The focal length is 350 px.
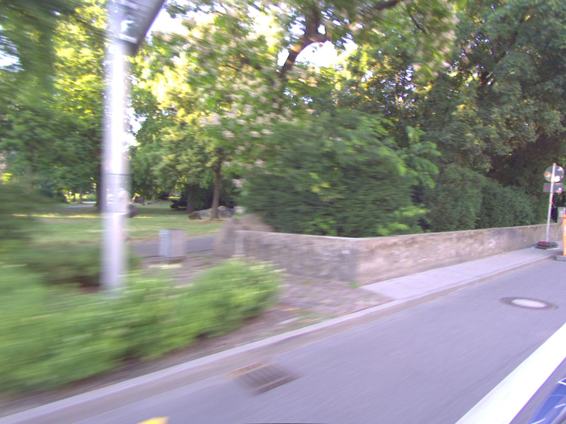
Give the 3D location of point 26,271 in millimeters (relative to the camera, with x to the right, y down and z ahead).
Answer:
(-3167, 711, 4392)

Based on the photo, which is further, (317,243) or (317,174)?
(317,174)

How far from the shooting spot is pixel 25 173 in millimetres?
5564

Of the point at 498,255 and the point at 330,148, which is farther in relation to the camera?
the point at 498,255

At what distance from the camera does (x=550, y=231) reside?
12661 millimetres

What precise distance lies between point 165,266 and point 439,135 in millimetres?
10443

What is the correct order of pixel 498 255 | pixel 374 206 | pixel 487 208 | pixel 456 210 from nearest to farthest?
1. pixel 374 206
2. pixel 498 255
3. pixel 456 210
4. pixel 487 208

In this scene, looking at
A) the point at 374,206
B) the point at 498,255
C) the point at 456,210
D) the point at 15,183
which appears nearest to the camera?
the point at 15,183

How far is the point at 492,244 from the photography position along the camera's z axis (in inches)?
394

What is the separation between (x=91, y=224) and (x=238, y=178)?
14.0 metres

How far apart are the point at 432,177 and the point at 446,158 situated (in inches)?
122

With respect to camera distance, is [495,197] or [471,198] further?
[495,197]

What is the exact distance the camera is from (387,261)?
656cm

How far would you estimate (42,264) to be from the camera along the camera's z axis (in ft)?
15.8

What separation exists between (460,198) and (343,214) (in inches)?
240

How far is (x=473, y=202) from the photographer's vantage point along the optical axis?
12.1 meters

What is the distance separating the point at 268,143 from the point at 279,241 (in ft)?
13.2

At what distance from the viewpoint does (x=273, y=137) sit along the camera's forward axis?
7737 mm

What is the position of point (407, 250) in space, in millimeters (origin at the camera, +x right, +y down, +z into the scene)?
(2485, 745, 6987)

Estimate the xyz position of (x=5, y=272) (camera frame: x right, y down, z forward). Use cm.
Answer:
(-271, 57, 348)

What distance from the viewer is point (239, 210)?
9.03 meters

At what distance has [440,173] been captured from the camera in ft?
40.2

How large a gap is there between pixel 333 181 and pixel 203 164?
44.2ft
